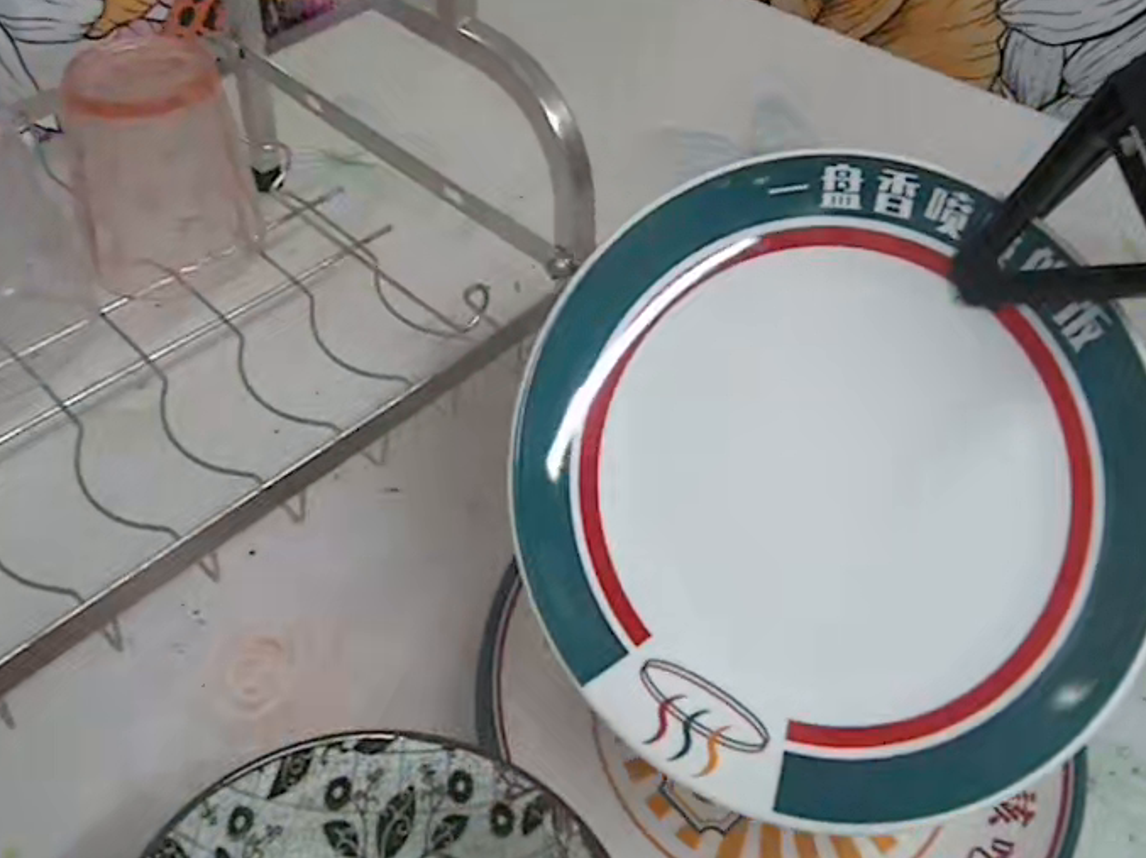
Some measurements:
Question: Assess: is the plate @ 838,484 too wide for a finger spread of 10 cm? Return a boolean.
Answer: True

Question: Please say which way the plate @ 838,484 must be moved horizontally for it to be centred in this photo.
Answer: Left

